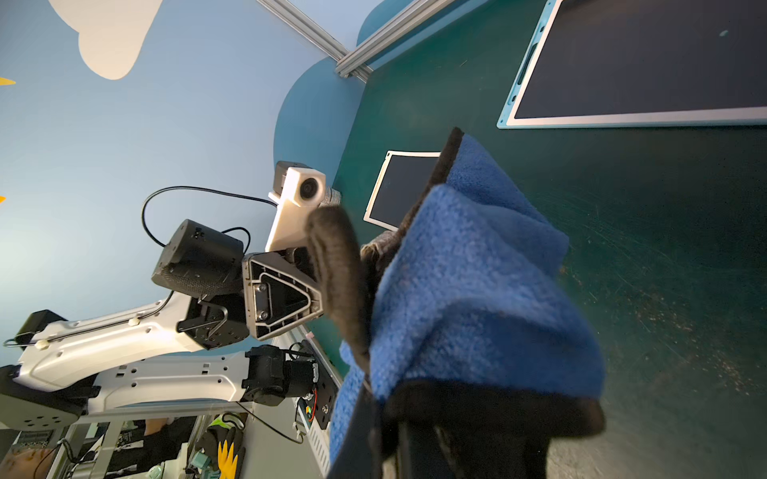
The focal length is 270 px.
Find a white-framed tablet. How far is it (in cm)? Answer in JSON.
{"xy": [406, 170], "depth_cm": 54.7}
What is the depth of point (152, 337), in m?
0.329
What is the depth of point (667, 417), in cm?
19.8
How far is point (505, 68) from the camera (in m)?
0.423
